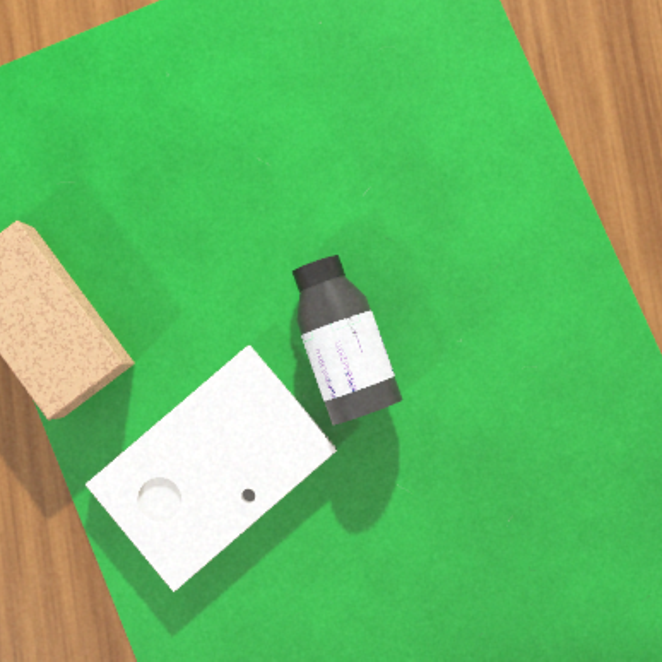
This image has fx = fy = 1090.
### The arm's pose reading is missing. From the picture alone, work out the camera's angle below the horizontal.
About 88 deg.

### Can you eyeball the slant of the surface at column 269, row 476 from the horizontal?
About 0 deg.

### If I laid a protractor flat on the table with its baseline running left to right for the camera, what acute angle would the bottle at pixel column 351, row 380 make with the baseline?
About 70 deg.

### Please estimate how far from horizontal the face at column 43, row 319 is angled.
About 0 deg.

